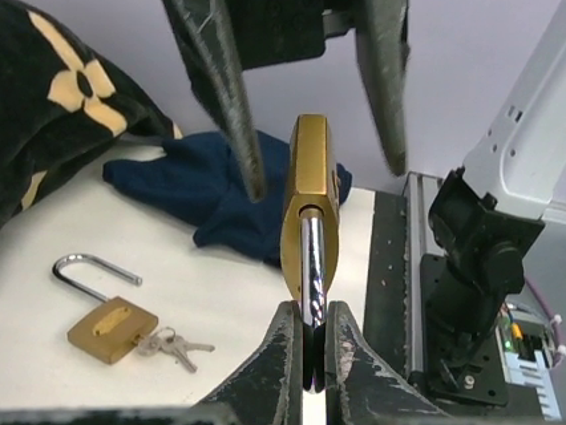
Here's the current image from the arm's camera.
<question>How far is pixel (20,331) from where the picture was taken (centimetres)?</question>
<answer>43.4 centimetres</answer>
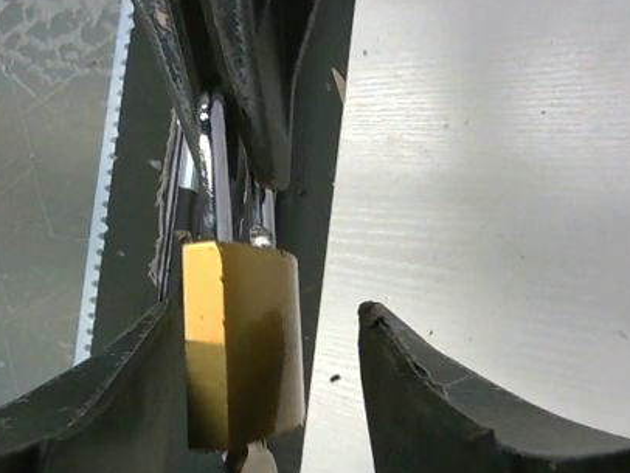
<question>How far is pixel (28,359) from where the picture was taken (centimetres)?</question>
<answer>41.8 centimetres</answer>
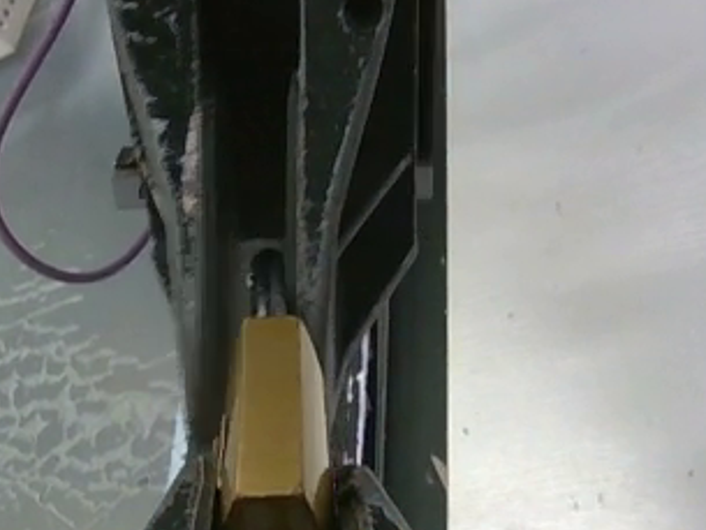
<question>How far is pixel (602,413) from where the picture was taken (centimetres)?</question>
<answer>38.4 centimetres</answer>
